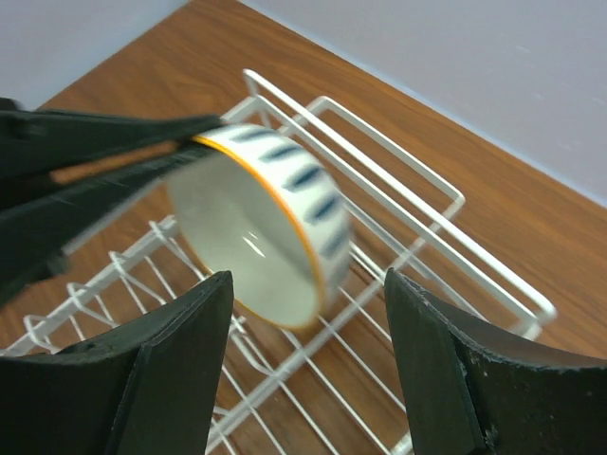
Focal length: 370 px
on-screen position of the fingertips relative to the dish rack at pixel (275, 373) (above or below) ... above
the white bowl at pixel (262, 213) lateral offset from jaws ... left by 1 inch
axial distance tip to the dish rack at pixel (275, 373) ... 1 inch
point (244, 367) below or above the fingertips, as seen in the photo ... below
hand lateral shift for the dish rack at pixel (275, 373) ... left by 1 inch
